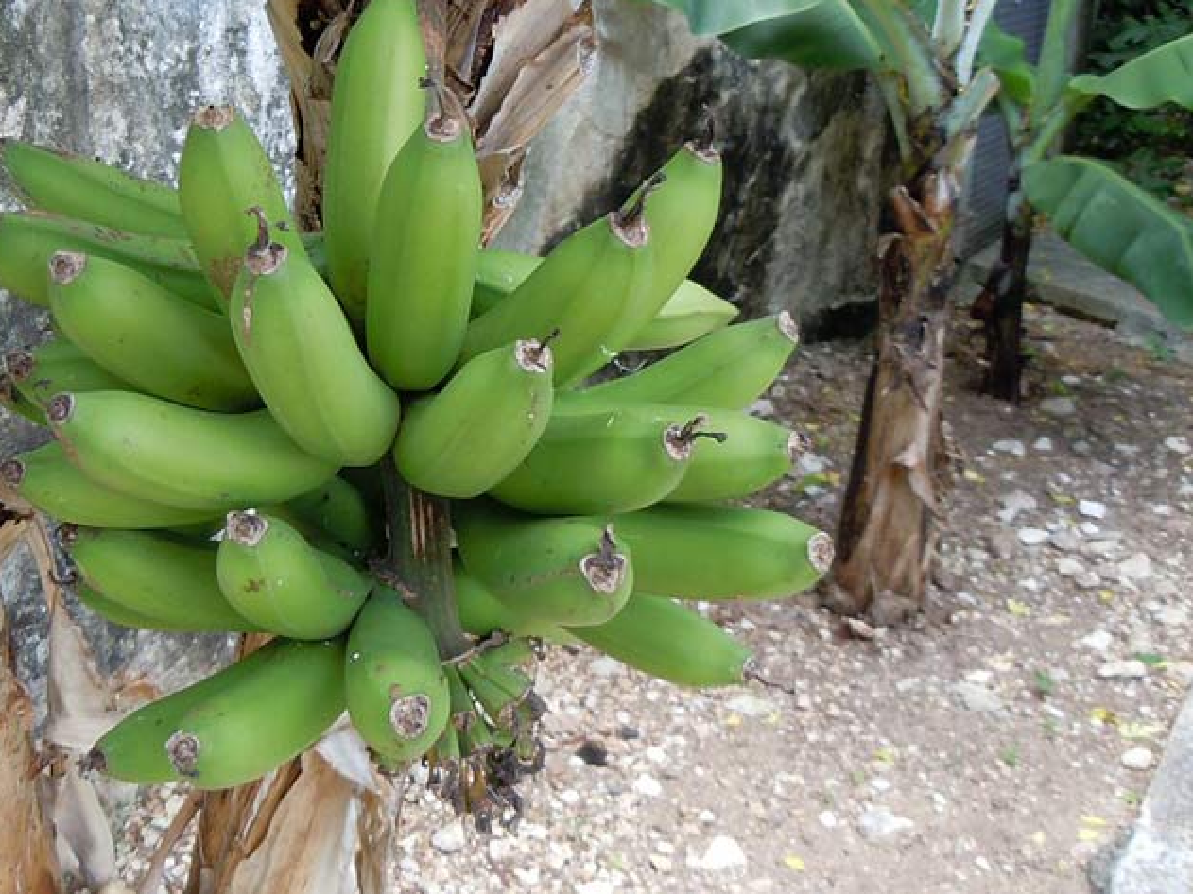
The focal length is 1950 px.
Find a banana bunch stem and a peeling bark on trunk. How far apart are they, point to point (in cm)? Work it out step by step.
Banana bunch stem: pixel (422, 556), depth: about 104.2 cm
Peeling bark on trunk: pixel (900, 414), depth: about 254.0 cm
Difference in the image plane: about 67.4 cm
Depth difference = 254.0 - 104.2 = 149.8 cm
Distance = sqrt(difference in the image plane^2 + depth difference^2) = sqrt(67.4^2 + 149.8^2) = 164.3 cm
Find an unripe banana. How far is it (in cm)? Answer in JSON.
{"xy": [367, 135], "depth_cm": 106.6}
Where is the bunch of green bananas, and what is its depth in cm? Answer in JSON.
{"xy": [362, 390], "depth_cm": 100.1}
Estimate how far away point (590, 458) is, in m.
1.022
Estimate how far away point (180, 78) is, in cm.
189.7
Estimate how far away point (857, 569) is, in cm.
258.9
